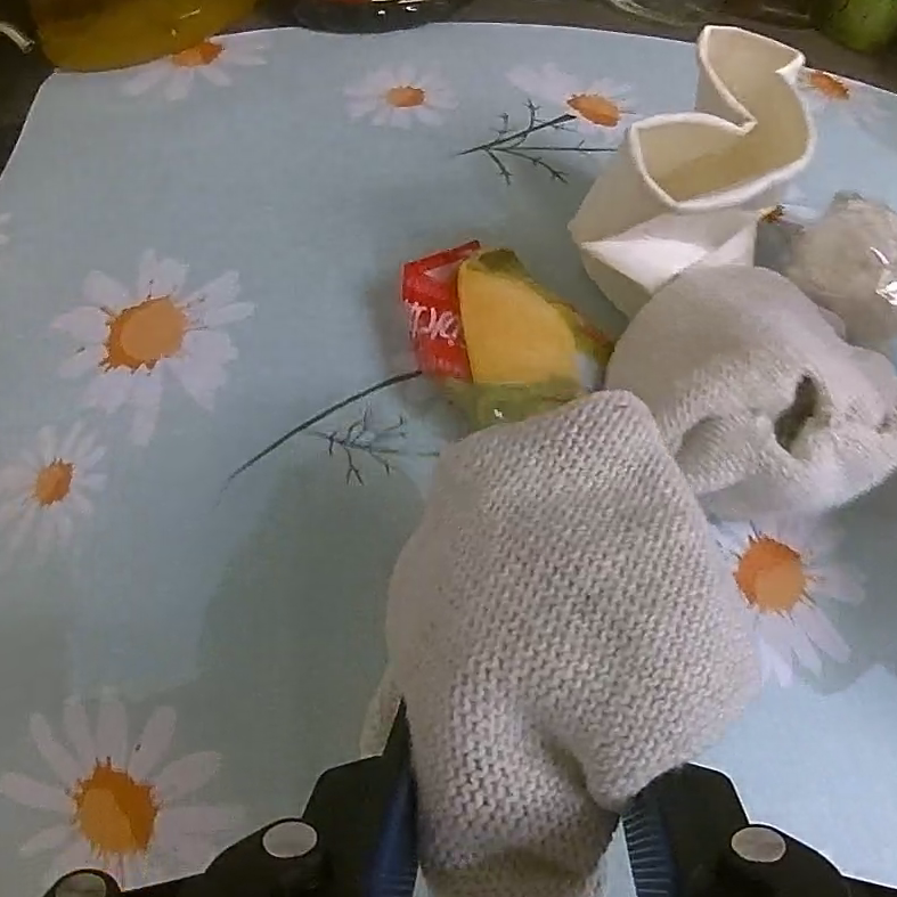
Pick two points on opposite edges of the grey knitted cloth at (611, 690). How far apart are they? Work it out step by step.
True size ≈ 5.5 cm
Edges: (413, 765), (751, 639)
Apparent size = √((751 - 413)² + (765 - 639)²) = 361 px
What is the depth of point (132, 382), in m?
0.175
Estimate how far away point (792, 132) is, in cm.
13.8
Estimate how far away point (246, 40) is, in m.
0.230
